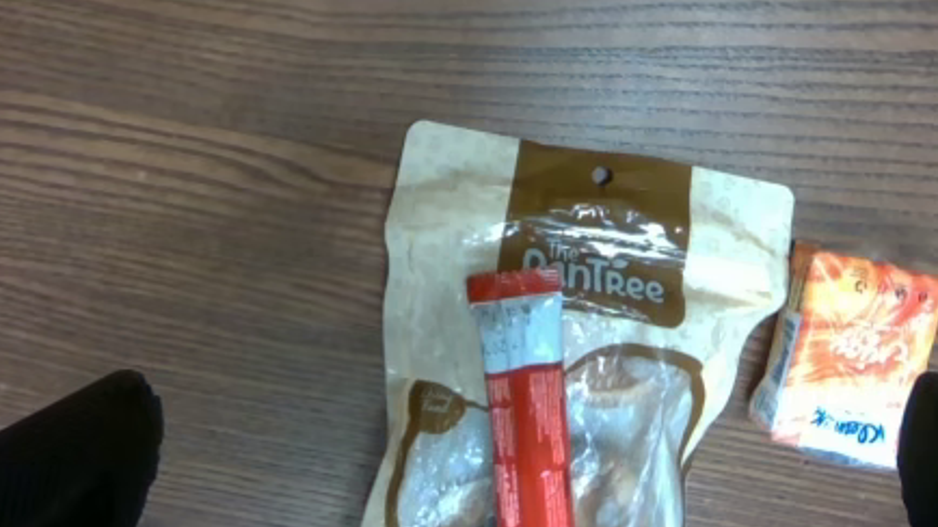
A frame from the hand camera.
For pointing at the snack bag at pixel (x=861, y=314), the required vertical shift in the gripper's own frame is down.
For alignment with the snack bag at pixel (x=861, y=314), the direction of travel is right.
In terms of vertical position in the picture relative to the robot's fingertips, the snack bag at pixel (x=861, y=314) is further up.
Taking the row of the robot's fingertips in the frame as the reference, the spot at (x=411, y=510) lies below it.
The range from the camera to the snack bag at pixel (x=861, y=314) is 256 millimetres.
